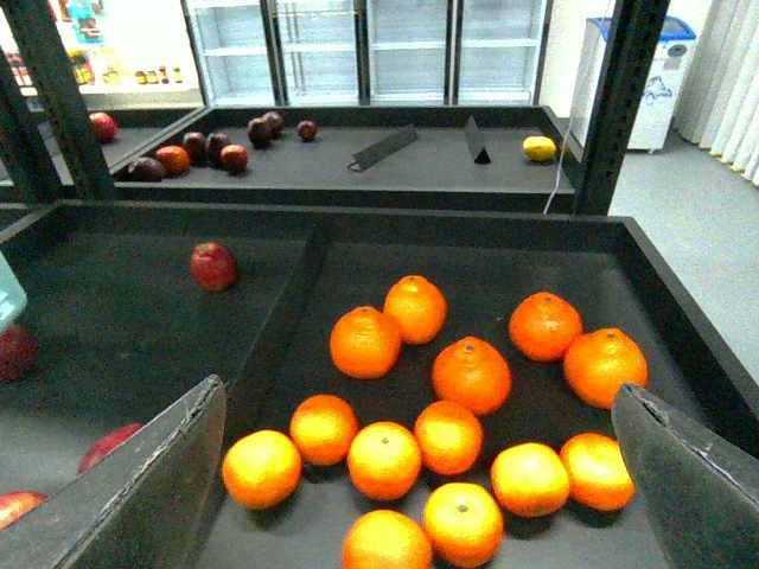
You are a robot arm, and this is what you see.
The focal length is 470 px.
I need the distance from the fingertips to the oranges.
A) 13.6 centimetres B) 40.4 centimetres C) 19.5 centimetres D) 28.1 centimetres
B) 40.4 centimetres
